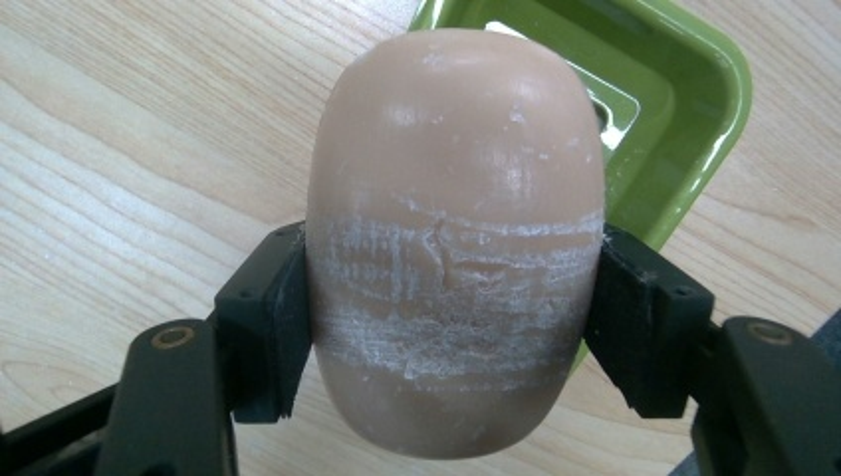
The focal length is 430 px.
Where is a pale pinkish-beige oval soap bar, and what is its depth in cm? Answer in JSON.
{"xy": [455, 238], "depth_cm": 7.0}
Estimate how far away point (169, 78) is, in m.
0.15
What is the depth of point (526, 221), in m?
0.07
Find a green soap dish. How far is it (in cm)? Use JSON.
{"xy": [651, 110], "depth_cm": 13.8}
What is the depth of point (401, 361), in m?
0.08
